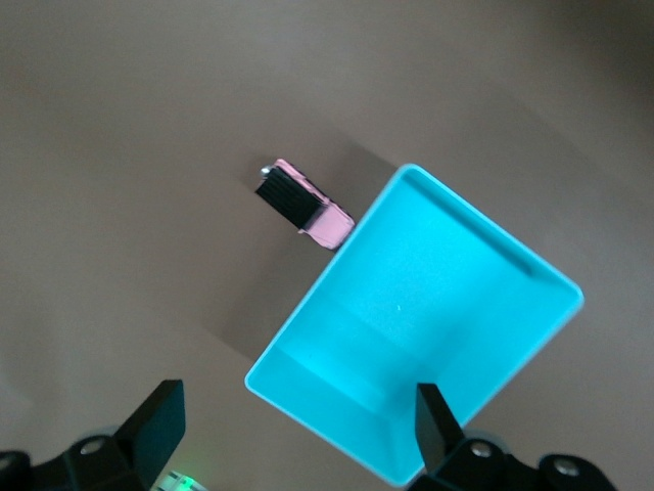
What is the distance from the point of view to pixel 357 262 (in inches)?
20.76

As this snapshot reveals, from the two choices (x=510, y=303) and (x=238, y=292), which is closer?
(x=510, y=303)

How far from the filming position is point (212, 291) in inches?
21.70

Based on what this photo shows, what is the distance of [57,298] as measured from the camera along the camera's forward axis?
22.43 inches

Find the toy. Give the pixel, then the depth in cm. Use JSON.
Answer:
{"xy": [305, 204], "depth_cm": 46.5}

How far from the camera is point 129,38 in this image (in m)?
0.48

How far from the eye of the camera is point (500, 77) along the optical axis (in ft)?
1.53

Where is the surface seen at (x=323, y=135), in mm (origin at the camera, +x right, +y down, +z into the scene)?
(-8, -140, 496)

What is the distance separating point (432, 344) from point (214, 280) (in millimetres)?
315

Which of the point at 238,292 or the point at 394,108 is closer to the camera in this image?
the point at 394,108

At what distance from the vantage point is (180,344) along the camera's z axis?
1.883ft

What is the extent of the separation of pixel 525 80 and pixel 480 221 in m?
0.18

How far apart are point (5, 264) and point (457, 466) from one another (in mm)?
680

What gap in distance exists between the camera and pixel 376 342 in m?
0.55

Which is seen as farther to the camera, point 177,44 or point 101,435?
point 177,44

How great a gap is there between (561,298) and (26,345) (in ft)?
2.42

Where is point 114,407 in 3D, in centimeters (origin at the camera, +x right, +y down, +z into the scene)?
(-33.2, 24.8, 60.6)

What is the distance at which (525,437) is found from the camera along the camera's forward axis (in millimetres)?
570
